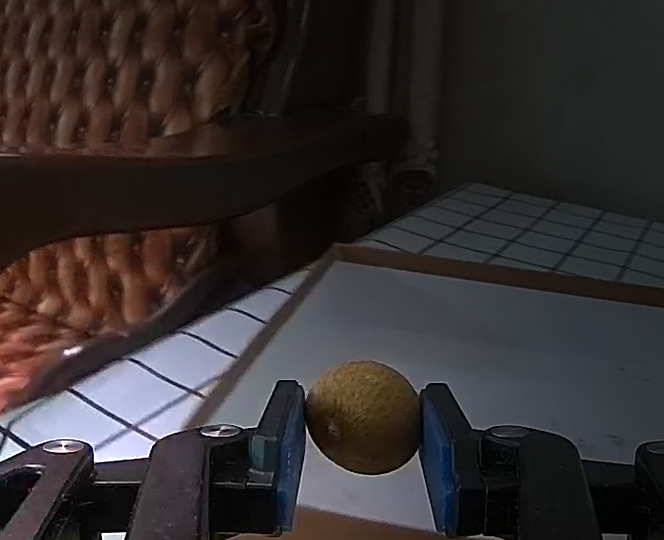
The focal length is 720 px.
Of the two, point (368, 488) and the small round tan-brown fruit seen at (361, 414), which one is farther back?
point (368, 488)
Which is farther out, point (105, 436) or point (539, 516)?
point (105, 436)
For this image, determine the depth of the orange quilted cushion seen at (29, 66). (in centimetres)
77.2
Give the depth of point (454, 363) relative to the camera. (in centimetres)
36.0
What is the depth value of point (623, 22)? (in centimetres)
63.4
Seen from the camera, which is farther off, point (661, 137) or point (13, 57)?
point (13, 57)
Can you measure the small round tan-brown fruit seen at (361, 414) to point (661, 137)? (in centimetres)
62.1
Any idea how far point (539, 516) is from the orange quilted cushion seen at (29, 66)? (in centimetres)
83.7
